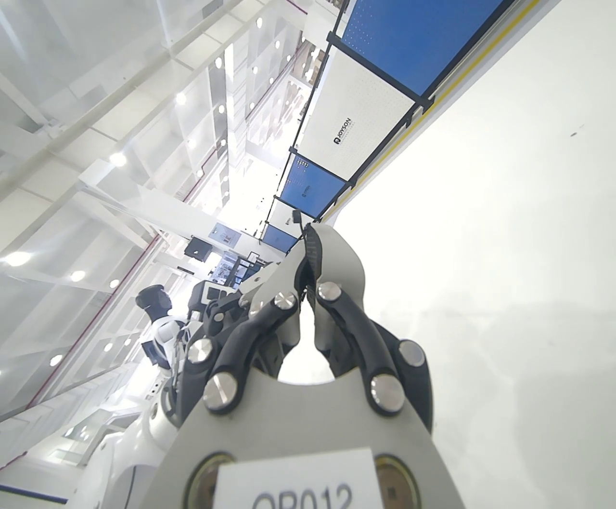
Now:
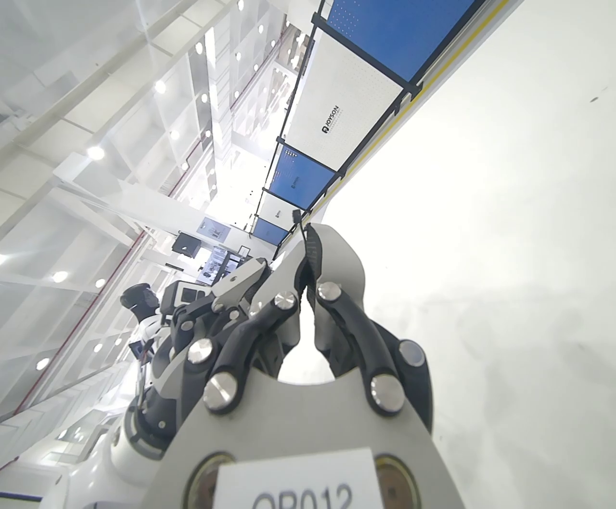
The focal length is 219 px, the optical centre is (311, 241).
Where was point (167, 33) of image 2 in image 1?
[189, 50]
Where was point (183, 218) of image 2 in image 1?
[196, 223]
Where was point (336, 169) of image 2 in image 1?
[346, 179]
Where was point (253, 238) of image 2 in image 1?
[263, 245]
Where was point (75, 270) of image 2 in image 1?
[92, 270]
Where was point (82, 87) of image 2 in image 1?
[109, 99]
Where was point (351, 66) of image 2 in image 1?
[364, 80]
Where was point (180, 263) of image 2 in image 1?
[191, 267]
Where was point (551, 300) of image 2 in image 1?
[534, 304]
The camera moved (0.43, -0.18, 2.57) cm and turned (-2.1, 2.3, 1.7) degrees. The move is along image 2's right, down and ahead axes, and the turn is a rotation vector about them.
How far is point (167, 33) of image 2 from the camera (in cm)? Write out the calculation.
In image 1: (189, 50)
Lens distortion: small
With the camera's turn undone = (189, 50) rotated by (2.1, -2.3, -1.7) degrees = (167, 34)
Parallax in y = 34 - 33 = 1 px, too small to triangulate
Depth ≈ 495.0 cm
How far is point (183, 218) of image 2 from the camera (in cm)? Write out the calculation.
In image 1: (196, 223)
Lens distortion: small
With the camera's turn undone = (196, 223) rotated by (2.1, -2.3, -1.7) degrees = (183, 218)
Parallax in x = 183 - 183 = 0 px, too small to triangulate
Depth ≈ 493.5 cm
